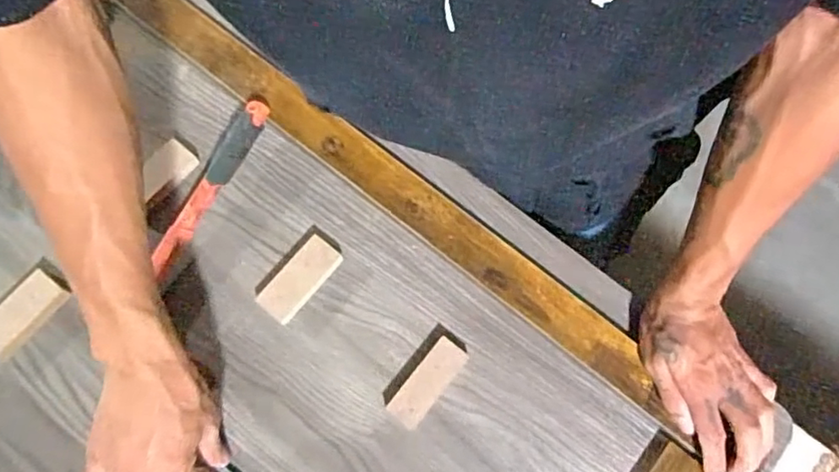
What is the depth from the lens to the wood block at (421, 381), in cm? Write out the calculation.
Opposite edges: (456, 341), (393, 419)
Physical span across the view ≈ 8.6 cm
Span in the image = √((456 - 393)² + (419 - 341)²) = 100 px
Focal length ≈ 580 px
Distance = focal length · physical span / span in the image = 580 · 8.6 / 100 = 49.9 cm
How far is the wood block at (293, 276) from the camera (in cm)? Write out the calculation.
Opposite edges: (332, 240), (266, 313)
Physical span across the view ≈ 8.9 cm
Span in the image = √((332 - 266)² + (313 - 240)²) = 98 px
Distance = focal length · physical span / span in the image = 580 · 8.9 / 98 = 52.7 cm
